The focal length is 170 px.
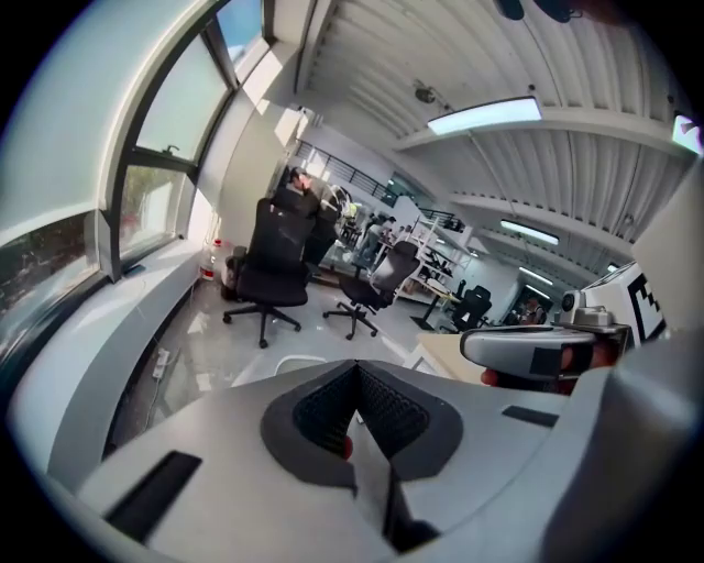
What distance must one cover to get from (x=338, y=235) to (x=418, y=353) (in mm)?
1419

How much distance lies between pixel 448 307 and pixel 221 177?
5.68m

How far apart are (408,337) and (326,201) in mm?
2037

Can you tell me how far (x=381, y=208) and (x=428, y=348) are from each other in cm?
651.9

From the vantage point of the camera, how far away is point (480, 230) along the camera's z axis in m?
3.93

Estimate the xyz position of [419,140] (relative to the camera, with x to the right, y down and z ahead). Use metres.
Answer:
(0.919, -1.927, 1.804)

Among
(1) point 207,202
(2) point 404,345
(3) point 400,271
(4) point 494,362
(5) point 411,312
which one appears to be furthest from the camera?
(5) point 411,312

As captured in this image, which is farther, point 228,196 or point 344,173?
point 344,173

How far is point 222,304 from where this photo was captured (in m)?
1.23

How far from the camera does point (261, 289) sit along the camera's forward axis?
1015mm

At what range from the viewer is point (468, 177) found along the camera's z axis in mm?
2306

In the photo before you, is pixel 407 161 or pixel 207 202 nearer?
pixel 207 202

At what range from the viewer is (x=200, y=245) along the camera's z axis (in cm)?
113.0

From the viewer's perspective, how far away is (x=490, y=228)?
3.68 meters

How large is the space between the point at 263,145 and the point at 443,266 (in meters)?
4.34

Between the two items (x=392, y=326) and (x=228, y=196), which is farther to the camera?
(x=392, y=326)

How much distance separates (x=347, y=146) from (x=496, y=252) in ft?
20.99

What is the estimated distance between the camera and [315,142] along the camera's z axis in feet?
15.71

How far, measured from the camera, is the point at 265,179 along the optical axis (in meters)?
1.20

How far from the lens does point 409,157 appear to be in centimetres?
251.1

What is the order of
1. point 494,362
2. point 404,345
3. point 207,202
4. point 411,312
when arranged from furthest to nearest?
point 411,312 > point 404,345 > point 207,202 > point 494,362

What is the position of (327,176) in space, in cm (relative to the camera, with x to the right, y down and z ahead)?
(-92.2, -374.2, 542.3)

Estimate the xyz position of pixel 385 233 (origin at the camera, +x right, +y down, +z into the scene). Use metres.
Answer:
(0.904, -1.279, 4.464)
